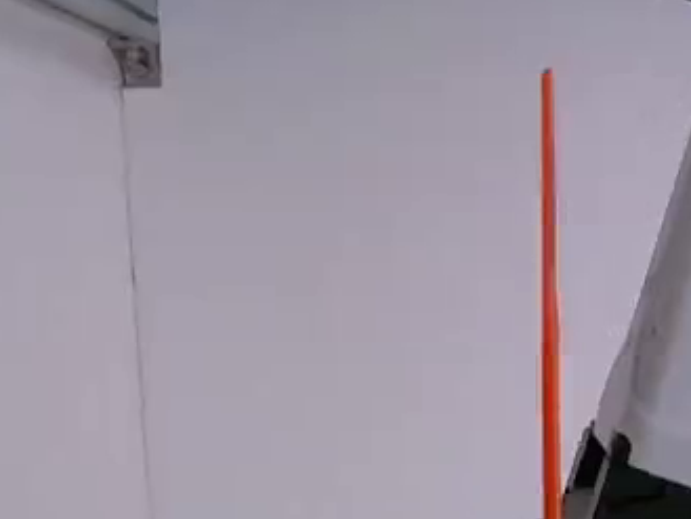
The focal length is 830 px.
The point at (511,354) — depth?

about 78.1cm

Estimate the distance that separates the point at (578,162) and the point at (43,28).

about 46.8cm

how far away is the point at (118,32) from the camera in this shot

about 74.8cm

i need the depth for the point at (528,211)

about 77.0cm

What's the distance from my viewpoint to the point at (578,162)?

about 76.1cm

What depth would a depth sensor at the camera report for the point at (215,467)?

about 82.9cm

